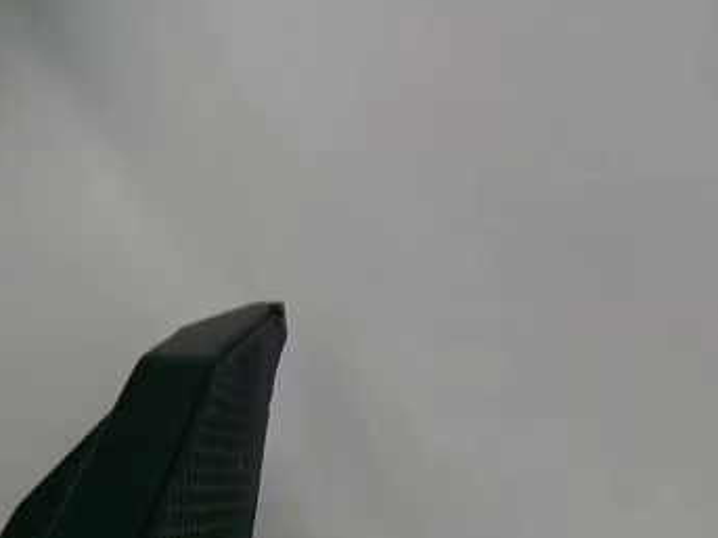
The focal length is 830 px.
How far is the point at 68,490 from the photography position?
0.066 meters

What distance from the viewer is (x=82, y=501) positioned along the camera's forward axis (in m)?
0.064

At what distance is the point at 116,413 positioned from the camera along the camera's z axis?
72 mm

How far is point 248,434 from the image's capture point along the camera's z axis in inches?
3.38

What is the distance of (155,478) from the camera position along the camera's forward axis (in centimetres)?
6.5

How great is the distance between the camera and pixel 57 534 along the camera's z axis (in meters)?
0.063
